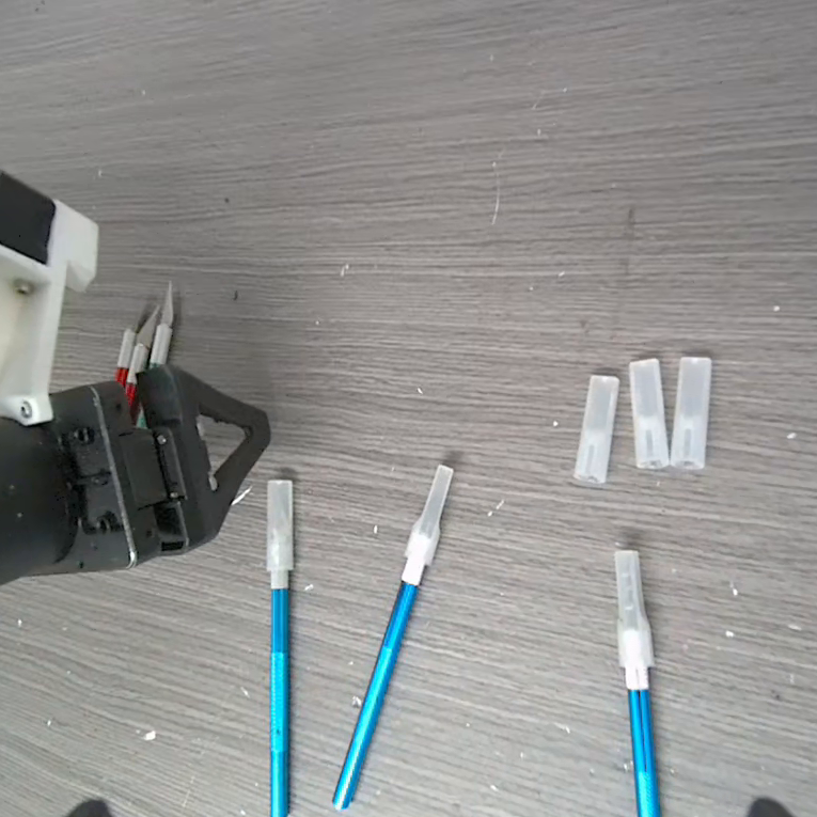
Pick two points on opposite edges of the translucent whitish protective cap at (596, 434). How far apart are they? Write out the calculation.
Physical size ~ 4.5 cm
Edge pixels: (588, 484), (606, 376)
Size in the image = sqrt((606 - 588)**2 + (484 - 376)**2) = 109 px
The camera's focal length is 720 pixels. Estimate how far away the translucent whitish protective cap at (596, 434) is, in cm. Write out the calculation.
Distance = focal length * physical size / size in the image = 720 * 4.5 / 109 = 29.7 cm
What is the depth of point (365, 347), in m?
0.360
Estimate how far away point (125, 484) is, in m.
0.261
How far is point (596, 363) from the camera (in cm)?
31.0
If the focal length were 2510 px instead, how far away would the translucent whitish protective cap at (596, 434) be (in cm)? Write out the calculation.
Distance = focal length * physical size / size in the image = 2510 * 4.5 / 109 = 103.6 cm
